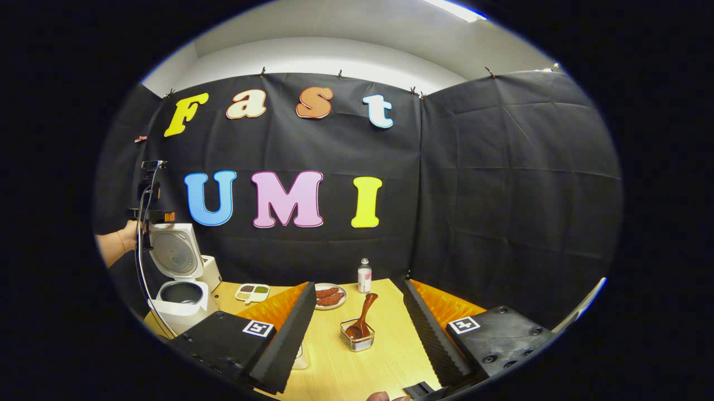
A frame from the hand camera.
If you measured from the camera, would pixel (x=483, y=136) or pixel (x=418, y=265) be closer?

Pixel (x=483, y=136).

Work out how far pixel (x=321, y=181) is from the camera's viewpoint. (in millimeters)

About 861mm.

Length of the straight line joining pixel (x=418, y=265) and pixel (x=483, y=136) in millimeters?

About 937mm.

